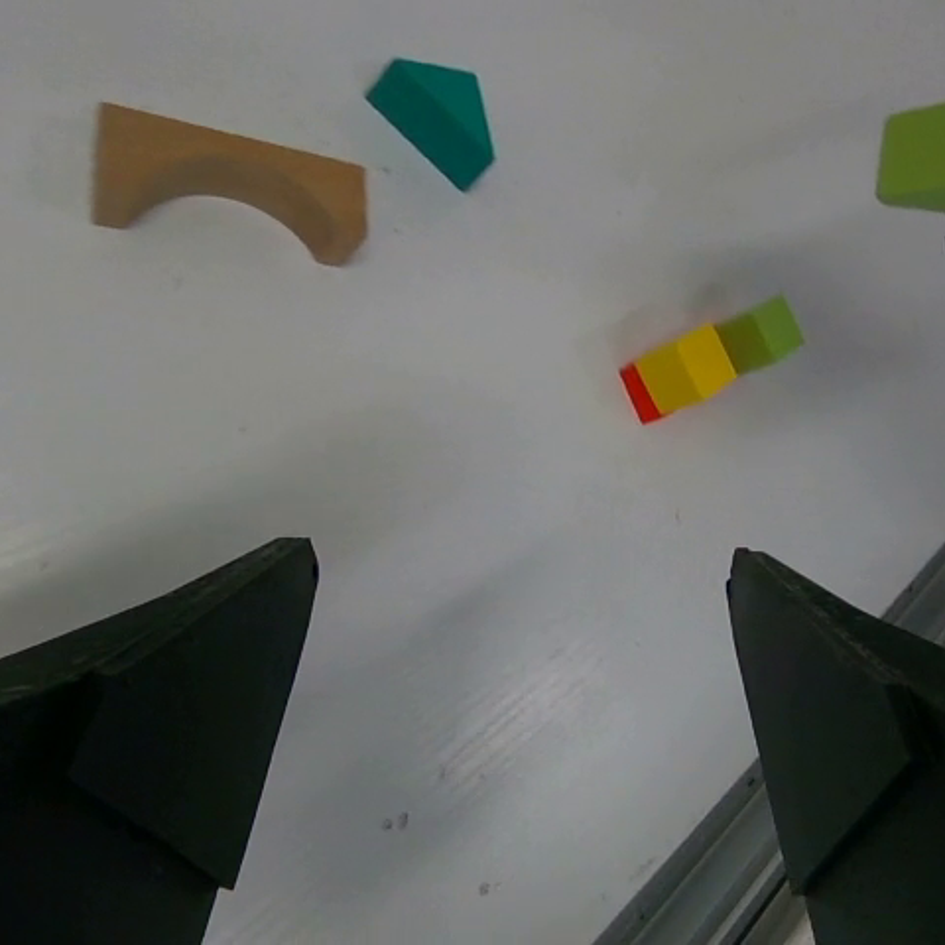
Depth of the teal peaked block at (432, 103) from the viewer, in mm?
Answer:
approx. 268 millimetres
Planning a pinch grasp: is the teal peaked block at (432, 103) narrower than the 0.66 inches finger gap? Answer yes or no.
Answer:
no
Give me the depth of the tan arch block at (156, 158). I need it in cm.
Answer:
approx. 21.1 centimetres
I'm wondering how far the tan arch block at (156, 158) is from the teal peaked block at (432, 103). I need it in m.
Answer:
approx. 0.098 metres
